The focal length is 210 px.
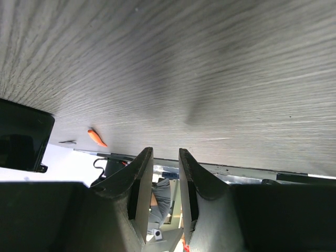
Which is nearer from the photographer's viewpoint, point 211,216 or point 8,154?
point 211,216

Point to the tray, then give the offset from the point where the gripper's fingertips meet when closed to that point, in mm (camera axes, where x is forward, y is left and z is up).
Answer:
(21, 136), offset (21, 120, 9)

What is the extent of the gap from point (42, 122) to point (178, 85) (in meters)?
0.153

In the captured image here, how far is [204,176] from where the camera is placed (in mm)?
90

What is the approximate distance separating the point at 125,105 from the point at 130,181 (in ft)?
0.164

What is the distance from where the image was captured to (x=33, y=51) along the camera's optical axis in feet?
0.248

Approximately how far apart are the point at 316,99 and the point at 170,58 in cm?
5.2

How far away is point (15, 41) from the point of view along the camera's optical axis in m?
0.071

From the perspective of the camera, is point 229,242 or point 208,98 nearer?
point 229,242

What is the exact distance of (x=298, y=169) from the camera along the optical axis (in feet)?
0.733

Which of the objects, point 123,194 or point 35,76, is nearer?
point 123,194

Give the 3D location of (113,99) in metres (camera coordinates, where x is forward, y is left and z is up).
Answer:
(0.112, 0.030, 0.014)

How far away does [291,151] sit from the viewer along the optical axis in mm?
151

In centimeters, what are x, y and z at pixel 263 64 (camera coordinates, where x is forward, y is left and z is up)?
(5.7, -2.6, 1.7)

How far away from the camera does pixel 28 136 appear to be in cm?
17.3

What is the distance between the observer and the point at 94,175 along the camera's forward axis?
36.85 inches

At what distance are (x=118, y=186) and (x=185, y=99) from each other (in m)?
0.046

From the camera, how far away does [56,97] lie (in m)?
0.130
